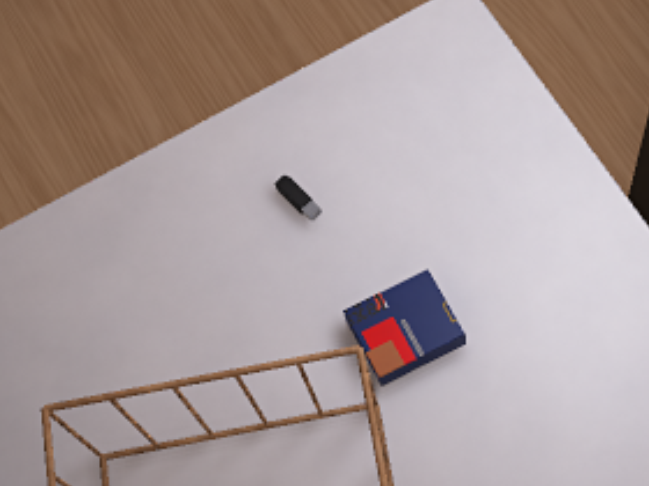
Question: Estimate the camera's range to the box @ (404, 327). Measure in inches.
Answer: 41.7 inches.

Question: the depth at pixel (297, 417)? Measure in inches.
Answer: 41.7 inches.

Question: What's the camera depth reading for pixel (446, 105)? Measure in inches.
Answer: 46.2 inches.

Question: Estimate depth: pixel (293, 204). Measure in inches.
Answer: 44.9 inches.

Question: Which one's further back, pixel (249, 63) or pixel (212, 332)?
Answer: Pixel (249, 63).

